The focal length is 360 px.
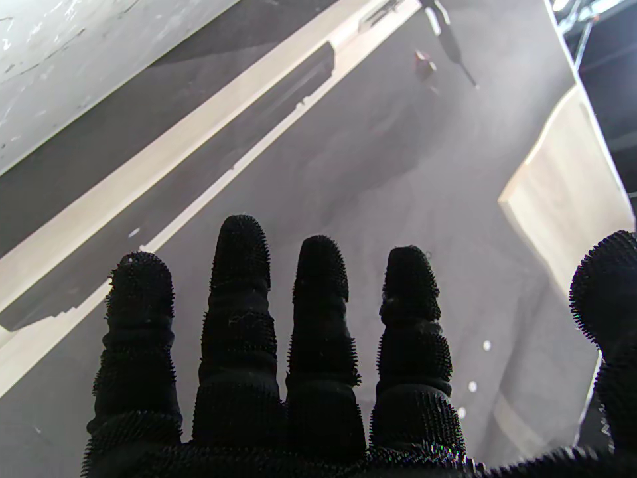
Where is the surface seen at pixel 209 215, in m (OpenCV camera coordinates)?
(-0.145, -0.031, 0.480)

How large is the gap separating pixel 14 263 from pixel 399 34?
0.688m

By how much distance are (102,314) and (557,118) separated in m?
1.086

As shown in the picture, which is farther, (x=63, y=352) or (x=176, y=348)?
(x=176, y=348)

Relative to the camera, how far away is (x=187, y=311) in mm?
457

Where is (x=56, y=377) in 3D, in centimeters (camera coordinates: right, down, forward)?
(-27.8, 14.7, 37.7)

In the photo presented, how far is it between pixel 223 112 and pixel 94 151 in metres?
0.169

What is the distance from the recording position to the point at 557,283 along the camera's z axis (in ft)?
2.890

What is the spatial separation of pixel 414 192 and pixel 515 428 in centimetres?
53.9

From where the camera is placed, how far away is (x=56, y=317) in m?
0.382

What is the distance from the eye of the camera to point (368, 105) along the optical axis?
63.0 cm

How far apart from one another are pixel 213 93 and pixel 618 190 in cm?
120.0

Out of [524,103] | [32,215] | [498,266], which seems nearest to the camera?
[32,215]

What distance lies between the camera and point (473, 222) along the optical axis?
0.744 meters

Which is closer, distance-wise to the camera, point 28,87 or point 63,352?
point 28,87

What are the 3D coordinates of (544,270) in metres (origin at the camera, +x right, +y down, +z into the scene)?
(0.531, 0.074, 0.857)

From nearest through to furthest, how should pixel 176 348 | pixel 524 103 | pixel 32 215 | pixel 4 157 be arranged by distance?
pixel 4 157, pixel 32 215, pixel 176 348, pixel 524 103

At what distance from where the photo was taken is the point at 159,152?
451mm

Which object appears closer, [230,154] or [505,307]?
[230,154]

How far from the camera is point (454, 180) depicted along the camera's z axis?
72.4 centimetres

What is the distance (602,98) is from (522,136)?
3116 mm

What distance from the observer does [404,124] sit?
26.32 inches

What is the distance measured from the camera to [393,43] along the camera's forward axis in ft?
2.199
